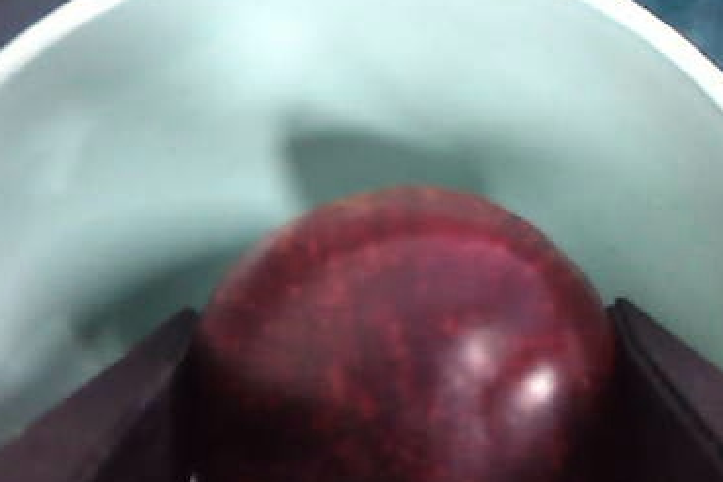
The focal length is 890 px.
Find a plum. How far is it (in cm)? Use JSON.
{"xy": [406, 398], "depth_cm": 9.1}
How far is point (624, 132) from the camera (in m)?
0.130
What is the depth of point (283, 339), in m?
0.097
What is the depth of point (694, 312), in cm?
13.1
